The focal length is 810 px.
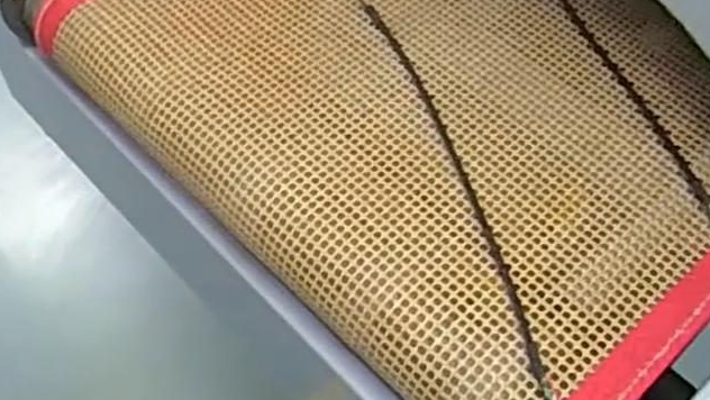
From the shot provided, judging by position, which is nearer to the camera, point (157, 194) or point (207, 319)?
point (157, 194)

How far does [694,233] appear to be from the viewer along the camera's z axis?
0.395m

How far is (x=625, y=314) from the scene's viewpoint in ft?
1.207

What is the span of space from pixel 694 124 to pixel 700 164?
29 millimetres

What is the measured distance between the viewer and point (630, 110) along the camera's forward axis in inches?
17.42

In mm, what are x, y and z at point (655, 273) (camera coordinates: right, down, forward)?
(144, 35, 383)

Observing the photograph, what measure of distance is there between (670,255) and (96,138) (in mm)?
361

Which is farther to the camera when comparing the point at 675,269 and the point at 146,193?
the point at 146,193

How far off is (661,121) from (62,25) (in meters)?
0.351

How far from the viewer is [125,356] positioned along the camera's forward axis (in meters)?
1.119

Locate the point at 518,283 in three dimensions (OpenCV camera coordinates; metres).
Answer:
(0.076, 0.039, 0.375)

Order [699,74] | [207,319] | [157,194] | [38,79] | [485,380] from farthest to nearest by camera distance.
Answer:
[207,319], [38,79], [157,194], [699,74], [485,380]

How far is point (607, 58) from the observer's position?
18.25 inches

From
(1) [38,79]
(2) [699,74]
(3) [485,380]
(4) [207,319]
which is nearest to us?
(3) [485,380]

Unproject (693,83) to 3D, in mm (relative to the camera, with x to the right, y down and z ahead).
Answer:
(189, -65, 445)

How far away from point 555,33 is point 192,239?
24.9 centimetres

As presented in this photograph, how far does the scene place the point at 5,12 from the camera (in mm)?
521

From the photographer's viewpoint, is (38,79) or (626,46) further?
(38,79)

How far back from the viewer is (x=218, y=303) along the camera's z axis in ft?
3.312

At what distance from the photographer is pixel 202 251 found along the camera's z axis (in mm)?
474

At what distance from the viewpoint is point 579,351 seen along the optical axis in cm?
35.7

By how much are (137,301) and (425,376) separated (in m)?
0.846

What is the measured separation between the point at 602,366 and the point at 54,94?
1.309 feet
